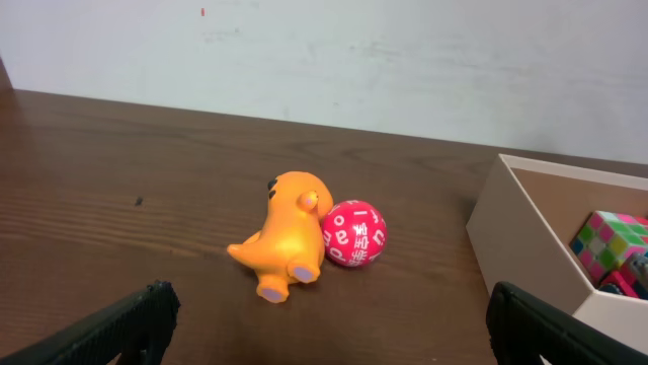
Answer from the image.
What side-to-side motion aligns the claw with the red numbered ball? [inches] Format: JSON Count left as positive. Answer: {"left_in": -1}
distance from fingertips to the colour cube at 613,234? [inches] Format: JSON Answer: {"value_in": 15}
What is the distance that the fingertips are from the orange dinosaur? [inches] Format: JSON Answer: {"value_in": 6}
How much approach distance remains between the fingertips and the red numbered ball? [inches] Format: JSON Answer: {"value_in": 7}
